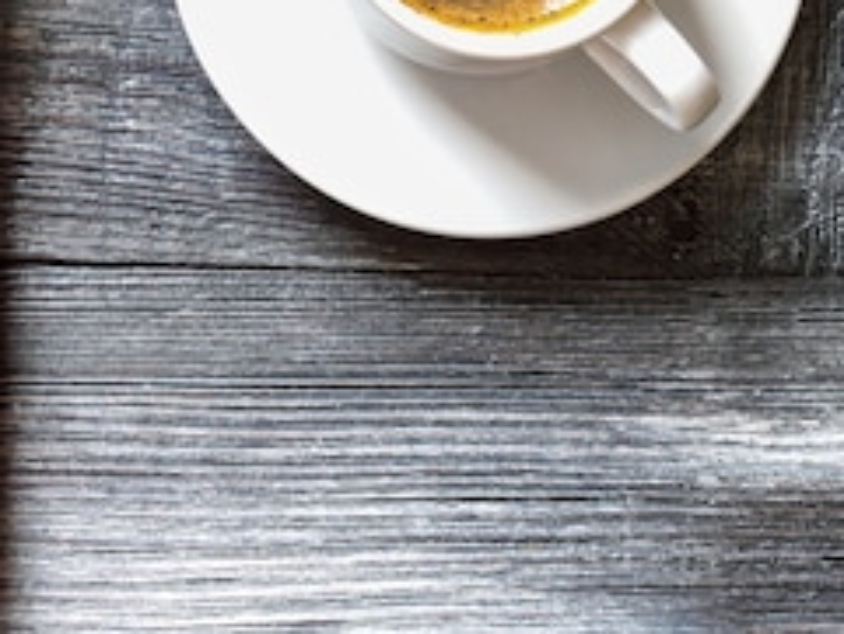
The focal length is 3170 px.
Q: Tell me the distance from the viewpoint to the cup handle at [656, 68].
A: Roughly 56.7 cm from the viewpoint.
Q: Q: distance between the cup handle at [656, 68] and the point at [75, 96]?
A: Just about 11.6 cm.
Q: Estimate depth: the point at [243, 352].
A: About 61.6 cm.
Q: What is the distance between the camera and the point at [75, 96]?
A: Close to 60.9 cm.
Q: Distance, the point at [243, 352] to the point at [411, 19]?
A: Straight line: 8.0 cm.
